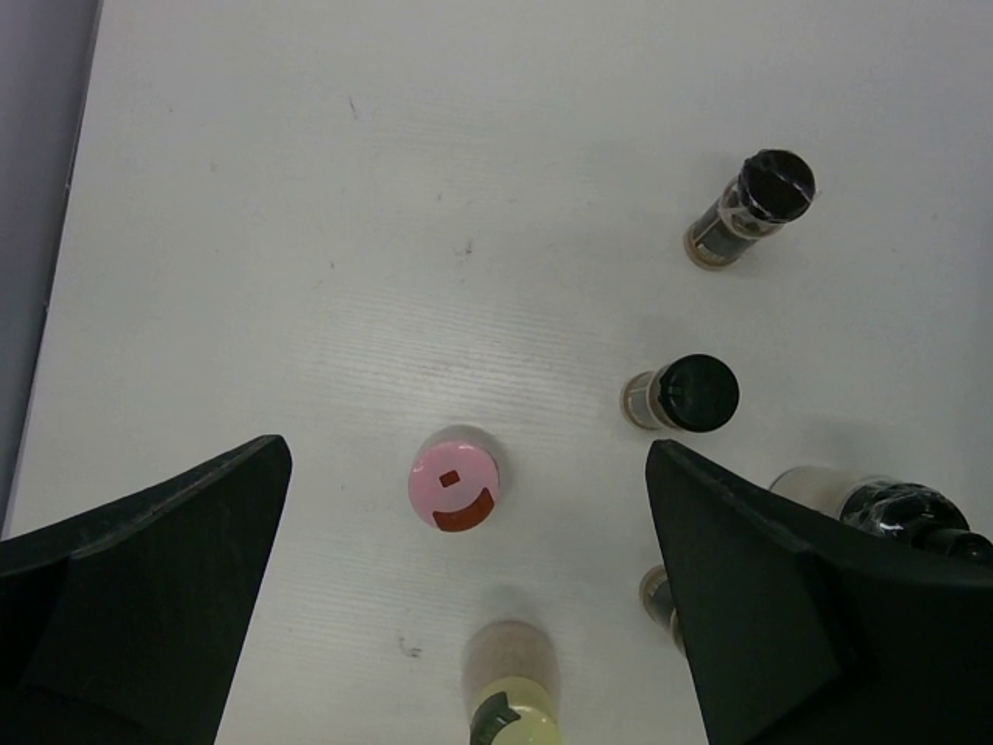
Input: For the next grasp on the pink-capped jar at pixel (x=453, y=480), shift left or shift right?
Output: Left.
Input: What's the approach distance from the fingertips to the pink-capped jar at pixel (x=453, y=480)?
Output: 74 millimeters.
